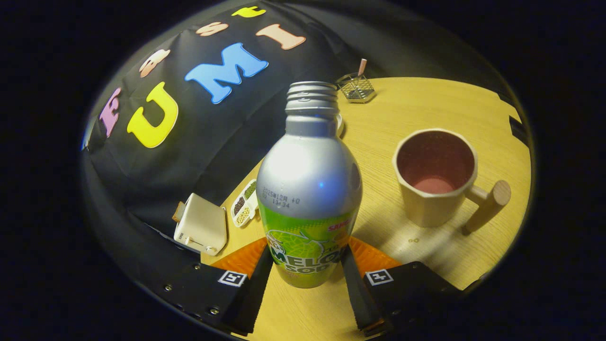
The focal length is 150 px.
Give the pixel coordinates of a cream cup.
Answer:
[435, 177]

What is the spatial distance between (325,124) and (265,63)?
0.776 m

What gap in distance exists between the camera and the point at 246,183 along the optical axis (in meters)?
0.557

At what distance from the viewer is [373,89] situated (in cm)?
42.5

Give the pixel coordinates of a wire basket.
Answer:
(356, 88)

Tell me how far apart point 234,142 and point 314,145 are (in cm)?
63.4

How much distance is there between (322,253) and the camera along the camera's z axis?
0.301 feet

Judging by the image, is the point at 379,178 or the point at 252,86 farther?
the point at 252,86

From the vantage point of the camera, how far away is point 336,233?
0.278 feet

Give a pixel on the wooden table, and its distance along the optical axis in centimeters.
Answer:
(426, 109), 27.6 centimeters

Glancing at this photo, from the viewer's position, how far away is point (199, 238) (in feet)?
1.032

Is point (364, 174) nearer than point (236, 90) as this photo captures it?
Yes

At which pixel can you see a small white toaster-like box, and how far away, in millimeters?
[201, 229], 323 millimeters

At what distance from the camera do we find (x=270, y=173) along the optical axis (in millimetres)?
79

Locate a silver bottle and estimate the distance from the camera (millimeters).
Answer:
(308,190), 71 millimeters

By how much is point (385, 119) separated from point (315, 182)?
1.231ft

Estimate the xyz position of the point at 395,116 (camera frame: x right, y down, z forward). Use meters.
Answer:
(0.226, -0.179, 0.327)

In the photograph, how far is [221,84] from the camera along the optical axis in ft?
1.612

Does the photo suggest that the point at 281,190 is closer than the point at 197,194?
Yes

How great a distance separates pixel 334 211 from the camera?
75 mm

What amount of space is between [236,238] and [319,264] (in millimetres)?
372

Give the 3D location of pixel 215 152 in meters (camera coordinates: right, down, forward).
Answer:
(-0.397, -0.118, 0.578)
